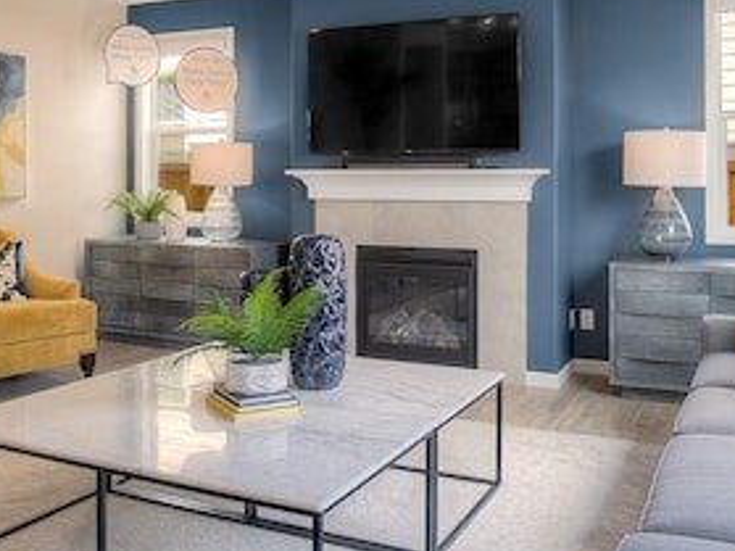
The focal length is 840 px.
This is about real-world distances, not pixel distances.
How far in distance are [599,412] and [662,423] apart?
0.98ft

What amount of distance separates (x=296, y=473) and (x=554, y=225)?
2.96 metres

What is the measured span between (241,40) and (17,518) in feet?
12.9

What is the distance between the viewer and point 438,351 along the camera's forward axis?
5.00 meters

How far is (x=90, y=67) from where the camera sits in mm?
6015

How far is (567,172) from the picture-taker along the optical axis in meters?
4.92

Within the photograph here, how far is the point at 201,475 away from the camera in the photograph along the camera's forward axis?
2035 millimetres

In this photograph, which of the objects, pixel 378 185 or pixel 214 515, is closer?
pixel 214 515

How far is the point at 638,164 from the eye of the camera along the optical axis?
14.5ft

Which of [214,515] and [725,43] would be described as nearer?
[214,515]

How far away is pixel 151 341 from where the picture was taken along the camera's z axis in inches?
230

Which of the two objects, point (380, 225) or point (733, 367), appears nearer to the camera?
point (733, 367)

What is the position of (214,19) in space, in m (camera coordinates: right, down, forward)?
(-1.13, -1.89, 6.02)

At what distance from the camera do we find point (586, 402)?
14.4 feet

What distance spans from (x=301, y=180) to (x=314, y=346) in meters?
2.79

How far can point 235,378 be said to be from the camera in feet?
8.16

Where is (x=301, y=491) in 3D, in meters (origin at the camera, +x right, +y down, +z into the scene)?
(-0.15, 0.46, 1.93)

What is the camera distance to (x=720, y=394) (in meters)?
2.77

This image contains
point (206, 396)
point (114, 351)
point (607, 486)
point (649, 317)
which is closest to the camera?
point (206, 396)

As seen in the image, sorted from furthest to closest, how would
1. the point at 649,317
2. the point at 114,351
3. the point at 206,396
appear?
the point at 114,351 > the point at 649,317 > the point at 206,396

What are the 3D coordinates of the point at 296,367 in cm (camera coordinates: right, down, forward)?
(-23, 28, 275)

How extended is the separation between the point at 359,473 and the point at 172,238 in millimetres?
4269

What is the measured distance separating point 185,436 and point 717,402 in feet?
5.23
